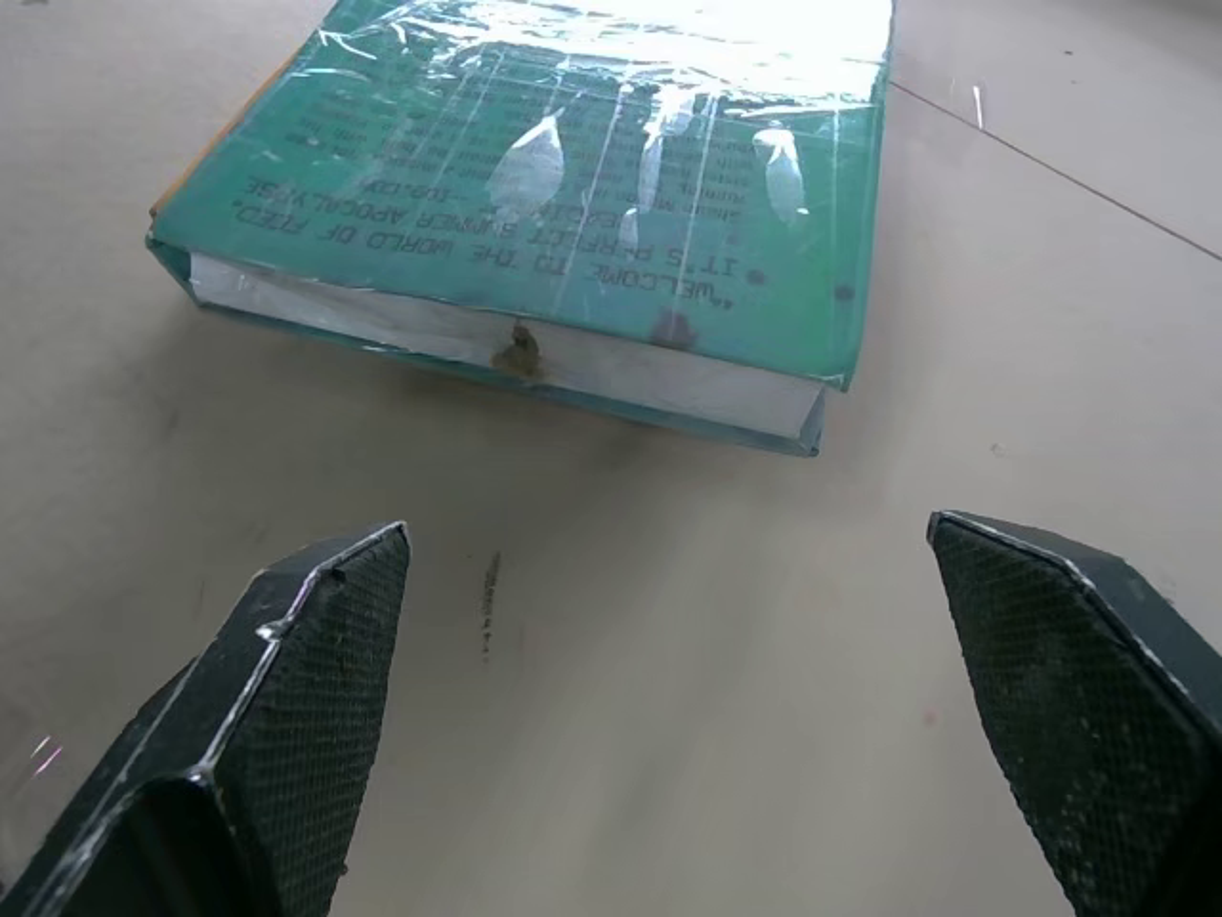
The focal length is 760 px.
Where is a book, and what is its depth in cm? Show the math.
Position in the image: (600, 205)
Edge pixels: (193, 168), (870, 229)
Span in the image = √((870 − 193)² + (229 − 168)²) = 680 px
Actual span ≈ 16.2 cm
Depth = focal length × actual span / span in the image = 760 × 16.2 / 680 = 18.1 cm
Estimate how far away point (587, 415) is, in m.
0.20
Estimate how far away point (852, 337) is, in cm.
16.1
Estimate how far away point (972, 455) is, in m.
0.19
